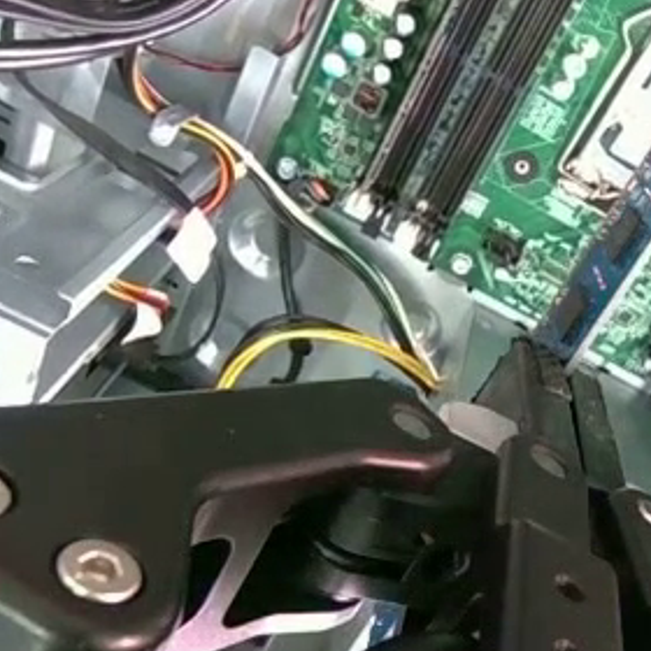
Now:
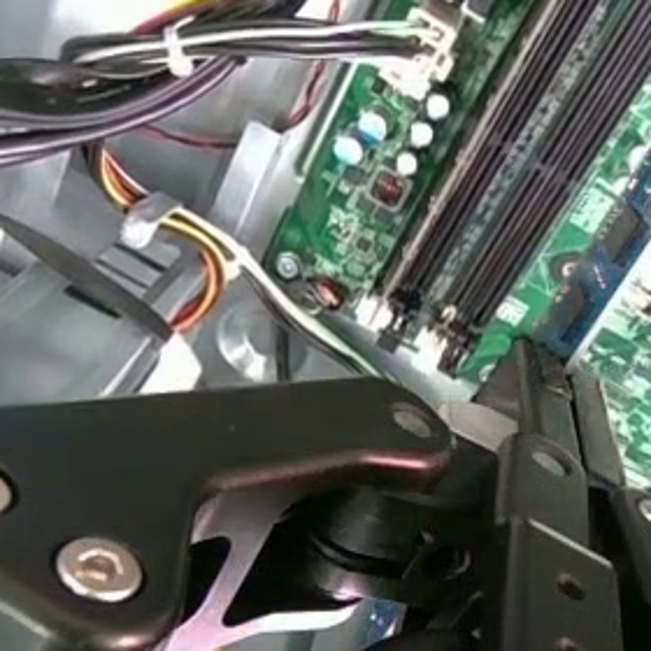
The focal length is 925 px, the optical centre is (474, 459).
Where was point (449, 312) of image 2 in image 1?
[422, 205]
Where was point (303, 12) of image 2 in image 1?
out of view
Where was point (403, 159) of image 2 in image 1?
[379, 70]
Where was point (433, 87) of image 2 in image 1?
[400, 6]
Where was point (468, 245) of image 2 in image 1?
[436, 147]
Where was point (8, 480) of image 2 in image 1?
on the gripper
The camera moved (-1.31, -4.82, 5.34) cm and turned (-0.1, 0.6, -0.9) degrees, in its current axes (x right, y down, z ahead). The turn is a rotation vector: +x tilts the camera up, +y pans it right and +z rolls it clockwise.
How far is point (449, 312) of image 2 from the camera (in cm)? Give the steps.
Same point in image 1: (422, 205)
Lens distortion: small
Without the rotation = (422, 205) rotated by (0.1, -0.6, 0.9) degrees = (416, 202)
Parallax in y = 202 - 312 = -110 px
Pixels from centre = 202 - 459 = -257 px
Depth = (focal length * move down - pixels from centre * move ahead) / parallax = (925 * (-4.82) - (-257) * 5.34) / (-110) = (-4458.5 - (-1372.38)) / (-110) = -3086.12 / (-110) = 28.1 cm
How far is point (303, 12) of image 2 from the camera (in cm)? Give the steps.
Same point in image 1: out of view, so can't triangulate
Depth by eye ≈ 20.6 cm
